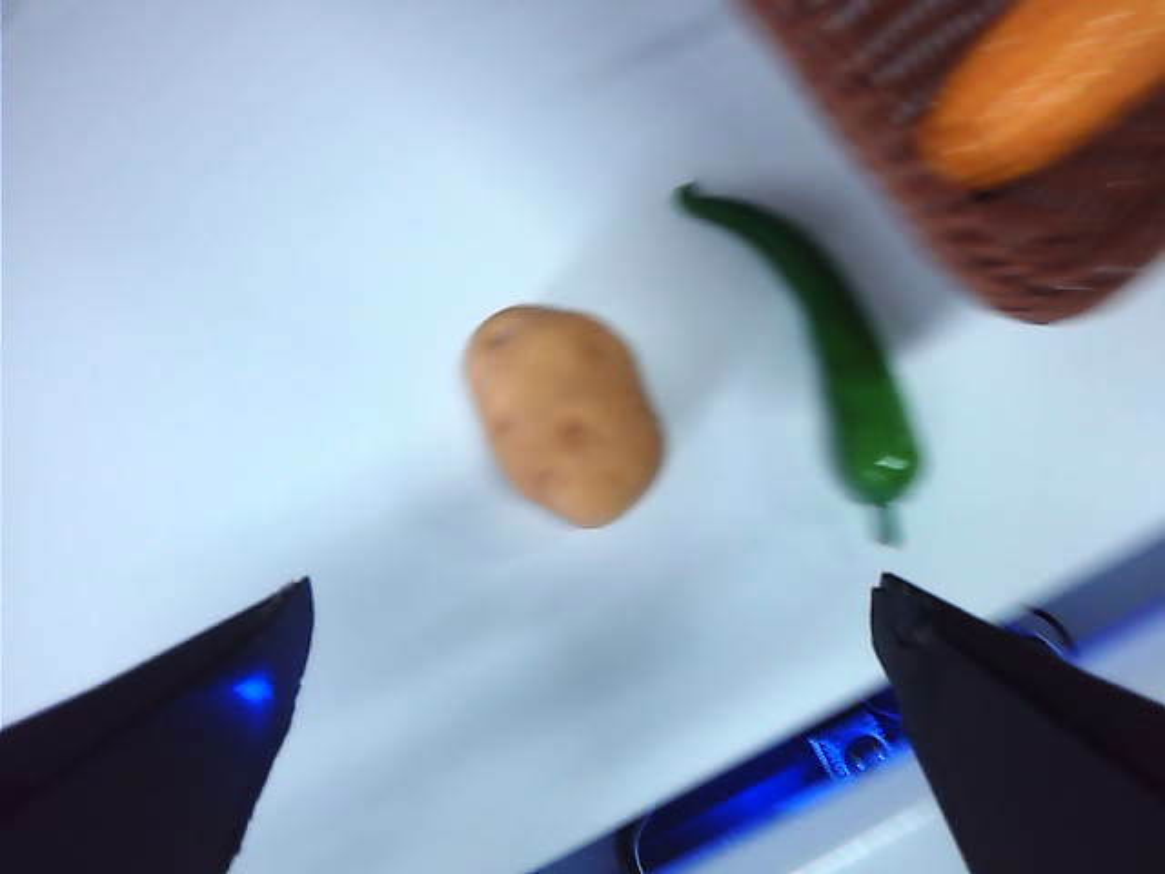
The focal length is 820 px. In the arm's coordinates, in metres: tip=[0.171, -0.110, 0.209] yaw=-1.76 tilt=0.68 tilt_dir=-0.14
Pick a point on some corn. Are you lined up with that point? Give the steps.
Corn: pixel (1047, 82)
Where the gripper would land if lowered vertically: (615, 669)
Error right in the picture ≈ 0.135 m
Error up in the picture ≈ 0.166 m
Picture right, in the arm's axes = (cos(yaw), sin(yaw)) = (cos(-1.76), sin(-1.76)) = (-0.188, -0.982)
Picture up, in the arm's axes = (-sin(yaw), cos(yaw)) = (0.982, -0.188)
Move = error right · picture right + error up · picture up = 0.135 · (-0.188, -0.982) + 0.166 · (0.982, -0.188) = (0.138, -0.164) m
Target = tip + move = (0.171, -0.110) + (0.138, -0.164) = (0.309, -0.274) m
Distance to move = √(0.138² + (-0.164)²) = 0.214 m
Lined up (within 0.02 m)? 0.214 ≥ 0.02, so no
